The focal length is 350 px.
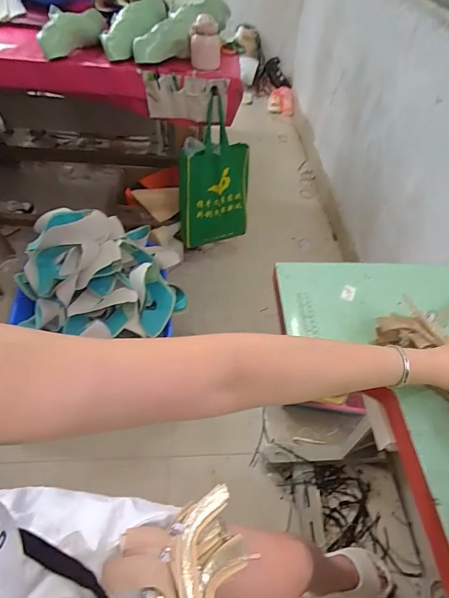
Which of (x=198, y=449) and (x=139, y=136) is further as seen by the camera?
(x=139, y=136)

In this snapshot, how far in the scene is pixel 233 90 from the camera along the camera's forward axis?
1198 millimetres

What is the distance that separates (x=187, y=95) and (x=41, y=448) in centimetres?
122.7

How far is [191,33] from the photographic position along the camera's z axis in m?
1.15

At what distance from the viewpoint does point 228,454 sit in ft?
3.57

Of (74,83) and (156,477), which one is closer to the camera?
(156,477)

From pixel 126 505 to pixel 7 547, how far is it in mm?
273

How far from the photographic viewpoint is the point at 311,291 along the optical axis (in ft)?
1.83

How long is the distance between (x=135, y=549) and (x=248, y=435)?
708mm

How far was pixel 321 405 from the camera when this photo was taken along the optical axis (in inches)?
43.17

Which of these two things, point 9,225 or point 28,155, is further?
point 28,155

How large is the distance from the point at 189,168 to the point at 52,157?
106.9 cm

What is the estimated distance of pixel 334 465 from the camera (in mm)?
1061

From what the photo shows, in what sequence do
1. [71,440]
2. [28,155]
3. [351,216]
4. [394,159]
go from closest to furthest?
[71,440]
[394,159]
[351,216]
[28,155]

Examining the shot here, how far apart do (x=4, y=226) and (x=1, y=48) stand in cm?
67.7

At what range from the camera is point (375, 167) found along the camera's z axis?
147.4cm

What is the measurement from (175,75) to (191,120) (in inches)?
5.67

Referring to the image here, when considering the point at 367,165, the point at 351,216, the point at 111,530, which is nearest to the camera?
the point at 111,530

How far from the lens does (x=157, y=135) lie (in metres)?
2.13

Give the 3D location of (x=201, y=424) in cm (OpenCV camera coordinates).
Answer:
(-6.9, 41.1, 112.4)

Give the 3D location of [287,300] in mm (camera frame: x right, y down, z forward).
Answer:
(103, 3, 553)

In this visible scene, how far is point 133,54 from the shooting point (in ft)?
3.93

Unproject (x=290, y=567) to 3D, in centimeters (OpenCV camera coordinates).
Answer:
(9.6, 38.4, 47.5)
